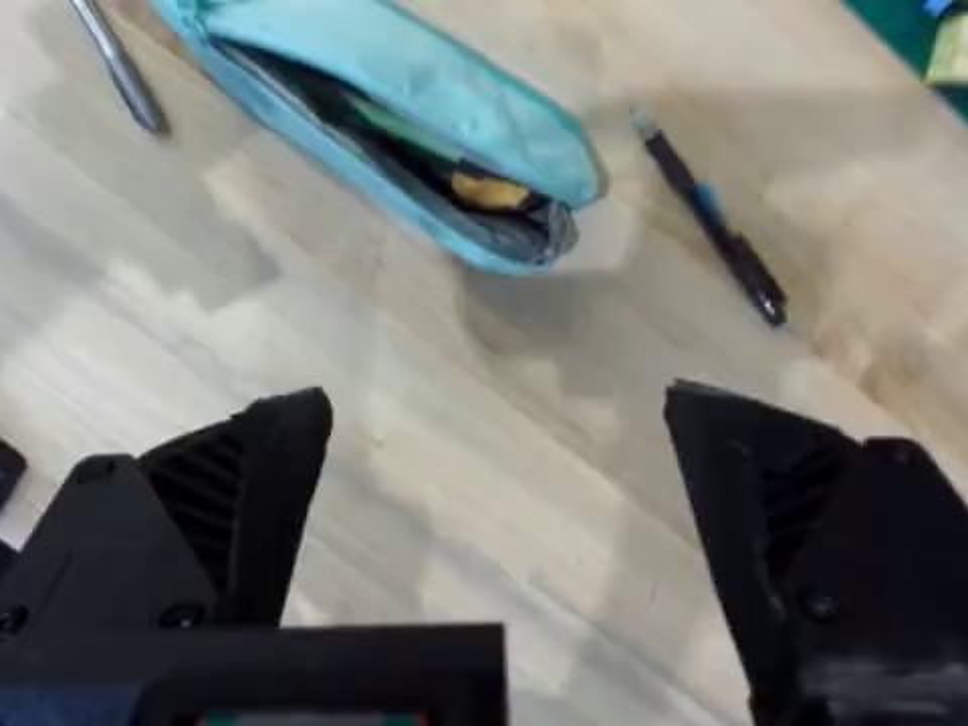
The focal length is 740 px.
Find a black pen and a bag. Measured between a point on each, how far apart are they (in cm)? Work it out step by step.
Black pen: pixel (737, 253), depth: about 40.3 cm
Bag: pixel (464, 150), depth: about 34.0 cm
Difference across the image: about 15.1 cm
Depth difference = 40.3 - 34.0 = 6.3 cm
Total distance = sqrt(difference across the image^2 + depth difference^2) = sqrt(15.1^2 + 6.3^2) = 16.4 cm
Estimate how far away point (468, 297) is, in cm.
43.5
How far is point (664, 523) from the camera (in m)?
0.458
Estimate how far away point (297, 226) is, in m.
0.437
